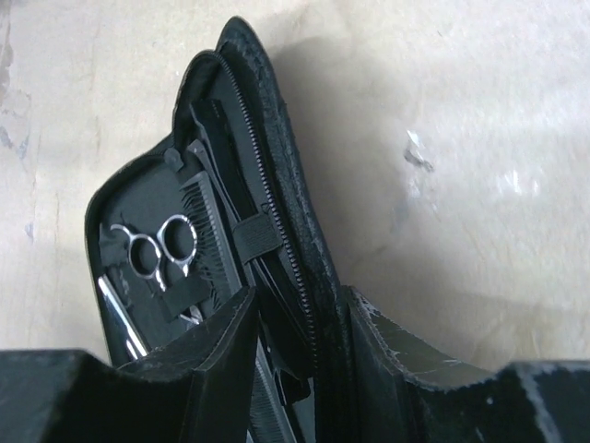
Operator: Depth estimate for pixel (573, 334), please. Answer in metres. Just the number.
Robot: 0.123
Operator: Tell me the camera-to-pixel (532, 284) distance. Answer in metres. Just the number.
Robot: 0.129
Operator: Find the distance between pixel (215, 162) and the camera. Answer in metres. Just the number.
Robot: 0.181
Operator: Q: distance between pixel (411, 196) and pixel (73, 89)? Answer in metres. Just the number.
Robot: 0.263
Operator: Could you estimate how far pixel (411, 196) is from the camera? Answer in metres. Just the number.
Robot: 0.152
